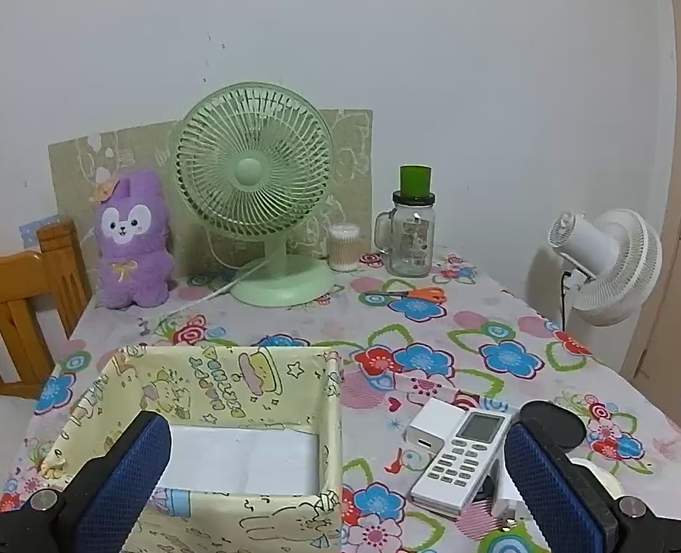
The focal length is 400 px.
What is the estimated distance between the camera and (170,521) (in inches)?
7.48

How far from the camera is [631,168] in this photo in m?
0.94

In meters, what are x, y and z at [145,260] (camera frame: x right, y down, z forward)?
(-0.306, -0.028, 0.582)

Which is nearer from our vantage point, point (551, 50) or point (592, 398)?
point (592, 398)

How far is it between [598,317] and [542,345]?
421mm

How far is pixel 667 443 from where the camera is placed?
29.6 centimetres

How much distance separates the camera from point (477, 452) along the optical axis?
29.8 centimetres

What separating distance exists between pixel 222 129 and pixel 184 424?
0.34m

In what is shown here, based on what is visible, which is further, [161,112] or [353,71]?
[353,71]

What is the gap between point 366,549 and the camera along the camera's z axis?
24.4cm

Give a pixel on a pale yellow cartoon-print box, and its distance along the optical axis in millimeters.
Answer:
(226, 419), 340 millimeters

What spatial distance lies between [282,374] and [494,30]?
79.7 cm

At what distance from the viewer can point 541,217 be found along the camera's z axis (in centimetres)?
90.6

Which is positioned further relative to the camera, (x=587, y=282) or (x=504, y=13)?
(x=587, y=282)

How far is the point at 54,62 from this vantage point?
1.619 ft

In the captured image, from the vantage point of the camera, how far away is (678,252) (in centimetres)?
96.6

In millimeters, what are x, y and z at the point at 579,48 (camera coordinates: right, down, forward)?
(589, -572, 752)

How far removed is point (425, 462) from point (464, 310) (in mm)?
298
